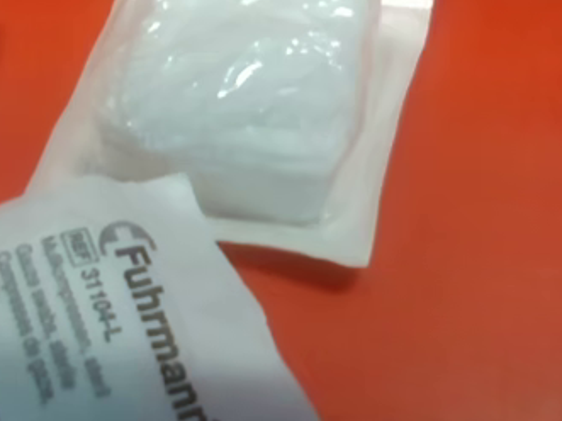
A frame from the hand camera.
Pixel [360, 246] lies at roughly 0.204 m from the camera.
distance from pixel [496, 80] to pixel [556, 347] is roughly 0.064 m
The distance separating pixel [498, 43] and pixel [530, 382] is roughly 0.081 m.
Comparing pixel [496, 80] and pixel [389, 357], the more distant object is pixel [496, 80].
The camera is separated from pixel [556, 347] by 0.201 m.
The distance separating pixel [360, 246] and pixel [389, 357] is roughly 0.022 m.
